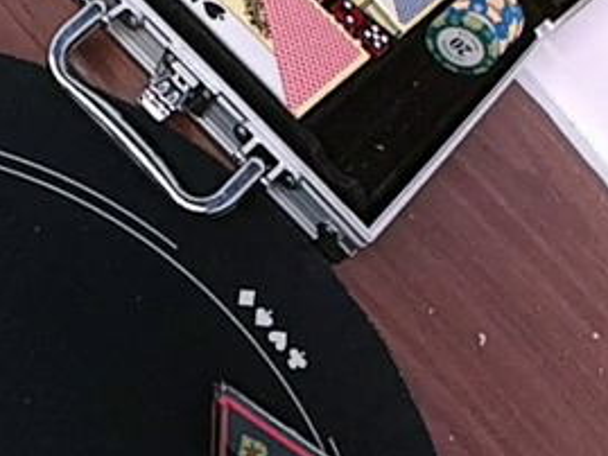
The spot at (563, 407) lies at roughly 37.6 centimetres from the camera.
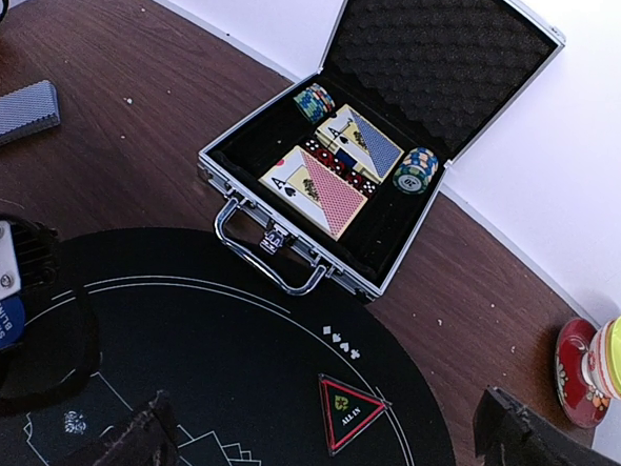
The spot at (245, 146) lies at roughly 33.4 centimetres from the camera.
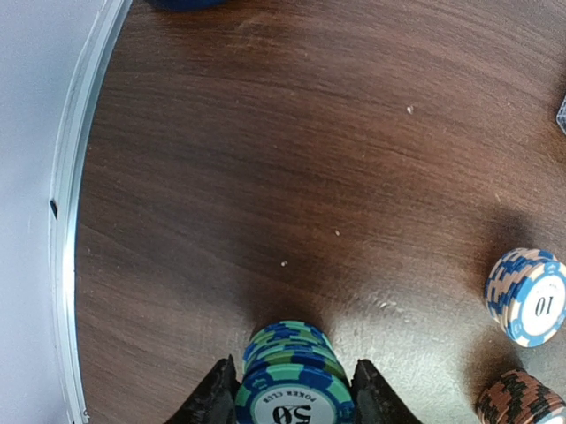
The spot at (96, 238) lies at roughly 13.1 centimetres from the camera.
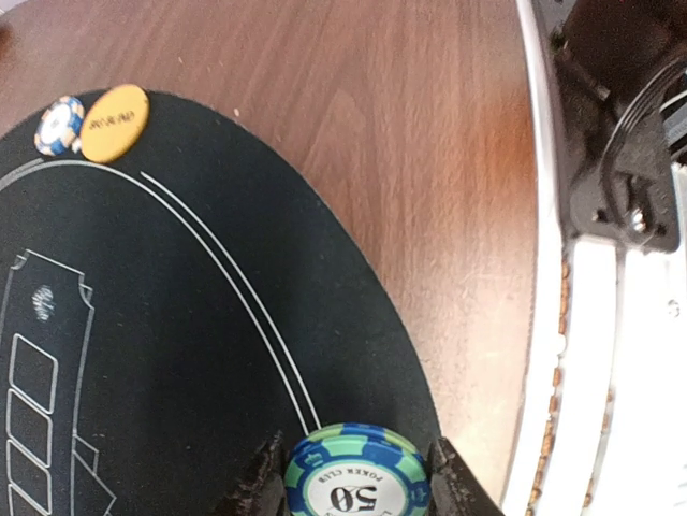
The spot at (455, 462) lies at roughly 7.3 centimetres from the camera.
